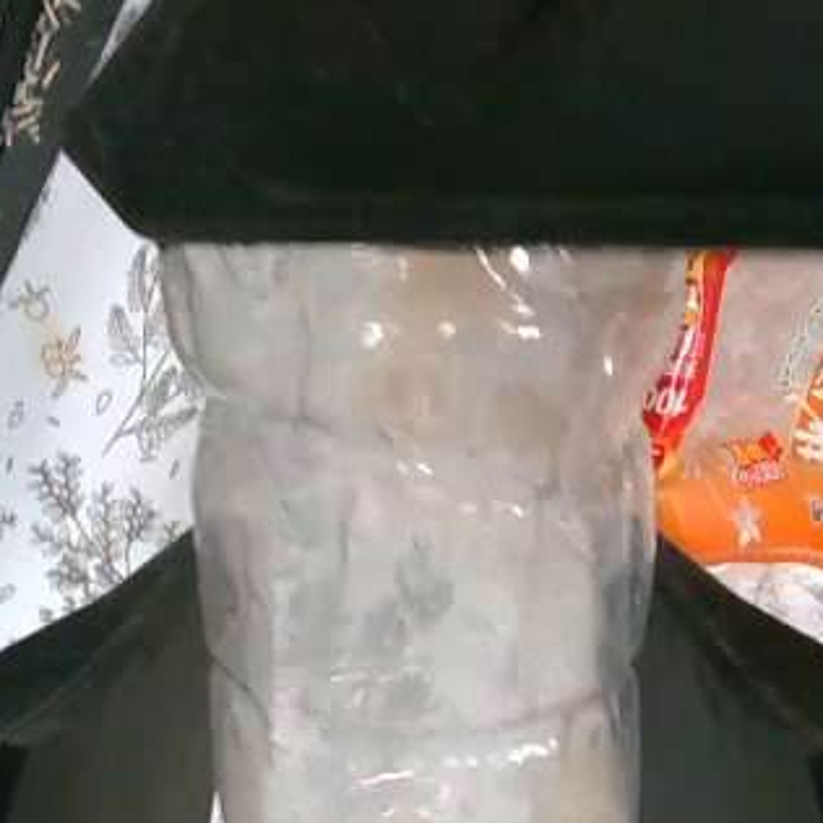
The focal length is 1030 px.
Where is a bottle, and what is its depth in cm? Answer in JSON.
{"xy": [425, 488], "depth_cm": 10.4}
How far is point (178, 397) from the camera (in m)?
0.290
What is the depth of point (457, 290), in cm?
9.7
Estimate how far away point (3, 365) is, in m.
0.277
